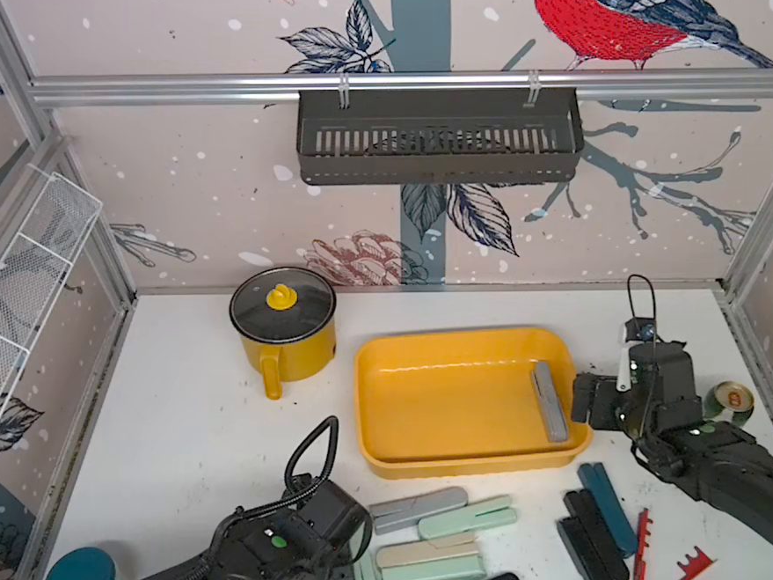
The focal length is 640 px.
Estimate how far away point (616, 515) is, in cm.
91.5
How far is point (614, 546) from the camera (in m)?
0.882
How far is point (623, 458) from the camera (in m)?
0.993
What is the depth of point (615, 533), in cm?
89.2
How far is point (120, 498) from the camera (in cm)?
96.3
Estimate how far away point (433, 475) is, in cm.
96.8
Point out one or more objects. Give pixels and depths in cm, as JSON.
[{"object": "mint green pliers", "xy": [501, 509], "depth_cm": 92.1}]
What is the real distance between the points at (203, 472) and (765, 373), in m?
0.998
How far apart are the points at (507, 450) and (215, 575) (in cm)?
53.3
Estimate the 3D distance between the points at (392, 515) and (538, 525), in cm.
21.2
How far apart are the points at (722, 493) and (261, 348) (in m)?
0.673
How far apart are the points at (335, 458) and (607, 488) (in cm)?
45.6
